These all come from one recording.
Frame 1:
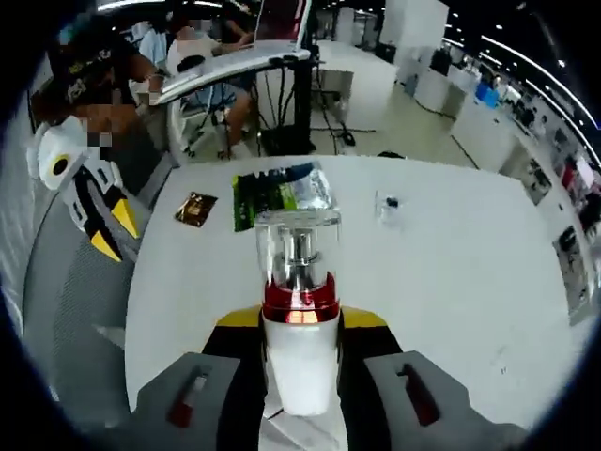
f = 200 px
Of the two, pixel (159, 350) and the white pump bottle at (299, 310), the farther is pixel (159, 350).
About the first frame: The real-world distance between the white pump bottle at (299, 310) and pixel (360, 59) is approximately 1.827 m.
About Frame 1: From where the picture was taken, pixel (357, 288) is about 0.233 m away.
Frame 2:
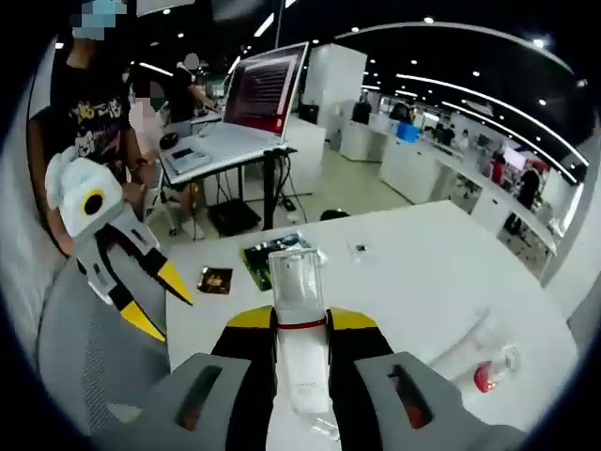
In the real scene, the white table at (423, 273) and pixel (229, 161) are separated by 0.489 m, point to point.
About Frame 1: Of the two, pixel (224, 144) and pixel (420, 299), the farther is pixel (224, 144).
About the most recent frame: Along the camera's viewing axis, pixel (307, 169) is 2.016 m out.
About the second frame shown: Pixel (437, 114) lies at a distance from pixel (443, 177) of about 3.262 m.
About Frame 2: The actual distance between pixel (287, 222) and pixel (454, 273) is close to 1.494 m.
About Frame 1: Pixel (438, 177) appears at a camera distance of 0.357 m.
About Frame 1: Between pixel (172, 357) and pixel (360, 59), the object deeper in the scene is pixel (360, 59).
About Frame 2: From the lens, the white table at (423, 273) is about 0.405 m away.
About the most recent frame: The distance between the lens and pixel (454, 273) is 0.406 m.
